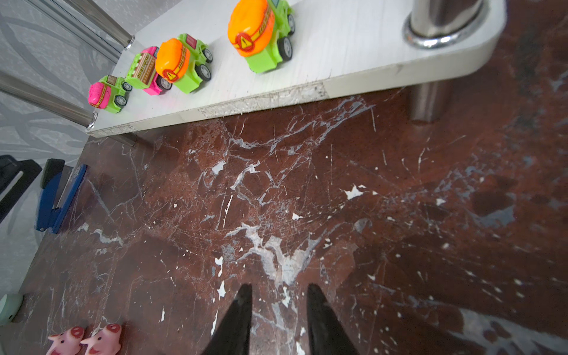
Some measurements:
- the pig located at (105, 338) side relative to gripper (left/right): left
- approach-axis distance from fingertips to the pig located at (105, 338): 62 millimeters
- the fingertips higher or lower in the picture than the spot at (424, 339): higher
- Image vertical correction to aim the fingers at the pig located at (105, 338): down
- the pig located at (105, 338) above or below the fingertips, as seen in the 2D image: below
